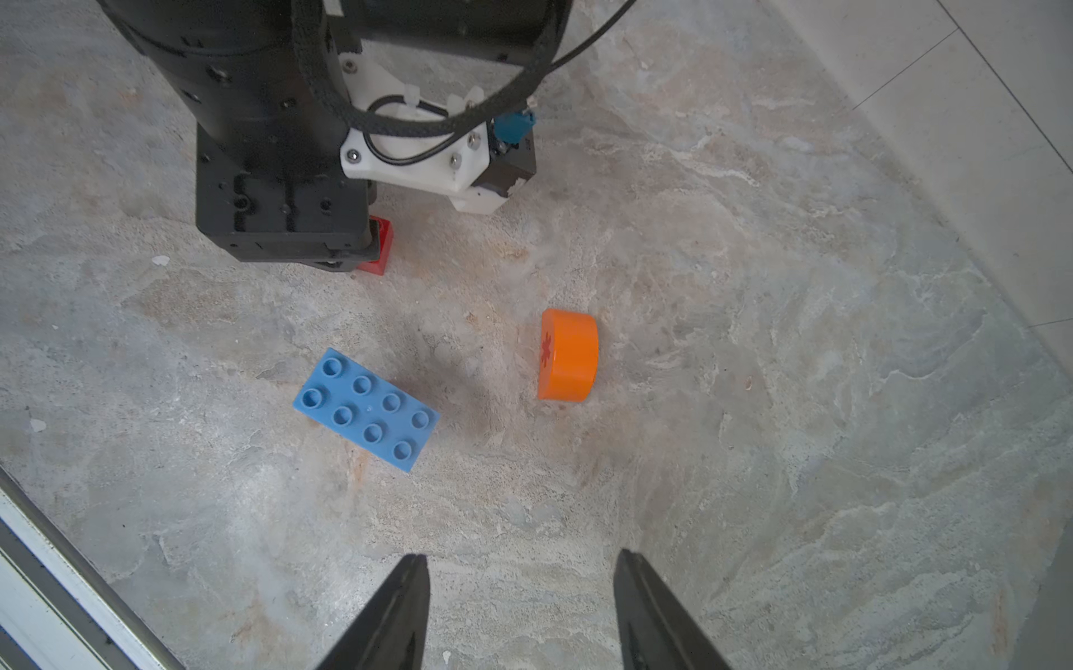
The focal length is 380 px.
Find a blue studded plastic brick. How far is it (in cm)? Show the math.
Position in the image: (344, 396)
Endpoints: (310, 376), (424, 444)
Span in the image = √((424 − 310)² + (444 − 376)²) = 133 px
Actual span ≈ 6.4 cm
Distance = focal length × actual span ÷ span in the image = 380 × 6.4 ÷ 133 = 18.3 cm
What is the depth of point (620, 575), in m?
0.090
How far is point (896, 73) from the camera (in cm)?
38.4
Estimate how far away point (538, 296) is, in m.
0.299
